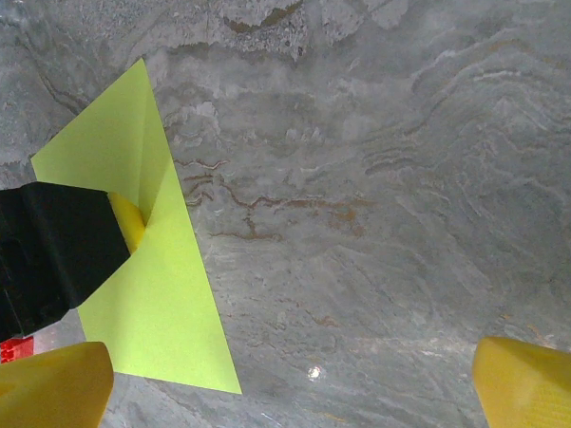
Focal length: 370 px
[INFO] distance camera to the spot at pixel (187, 406): 0.241m
[INFO] distance between the spot at pixel (215, 318) and the spot at pixel (187, 406): 0.083m
[INFO] the spot at pixel (129, 251) / the spot at pixel (26, 342) distance: 0.326m
[INFO] Euclidean the spot at pixel (13, 399)–the spot at pixel (545, 281): 0.130m
[INFO] less depth (the spot at pixel (215, 318) vs the spot at pixel (13, 399)): the spot at pixel (13, 399)
[INFO] the spot at pixel (26, 342) z-depth: 0.414m
[INFO] camera depth of the spot at pixel (545, 281): 0.105m
